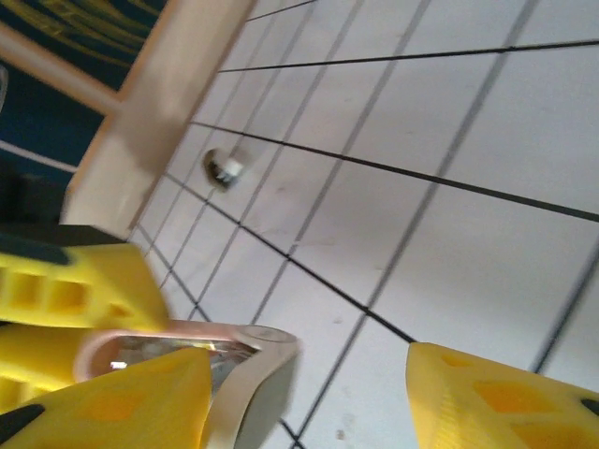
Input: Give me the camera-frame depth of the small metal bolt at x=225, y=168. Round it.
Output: 44 centimetres
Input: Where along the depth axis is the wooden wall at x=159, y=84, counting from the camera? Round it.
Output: 66 centimetres
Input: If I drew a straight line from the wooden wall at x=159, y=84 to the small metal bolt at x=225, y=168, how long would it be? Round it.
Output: 34 centimetres
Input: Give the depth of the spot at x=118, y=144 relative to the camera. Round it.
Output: 65 centimetres
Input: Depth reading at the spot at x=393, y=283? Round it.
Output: 24 centimetres
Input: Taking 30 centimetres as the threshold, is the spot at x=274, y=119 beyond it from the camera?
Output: yep
